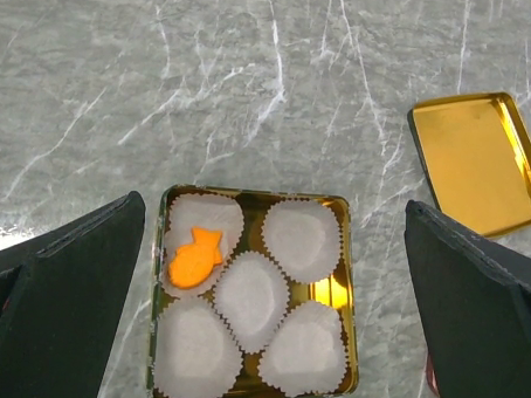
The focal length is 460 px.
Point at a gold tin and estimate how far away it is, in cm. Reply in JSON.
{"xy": [483, 171], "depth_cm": 57.1}
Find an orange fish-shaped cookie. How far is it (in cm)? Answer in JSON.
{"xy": [194, 261], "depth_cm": 39.4}
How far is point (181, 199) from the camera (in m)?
0.40
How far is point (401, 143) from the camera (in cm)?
54.0
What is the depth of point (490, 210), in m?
0.56
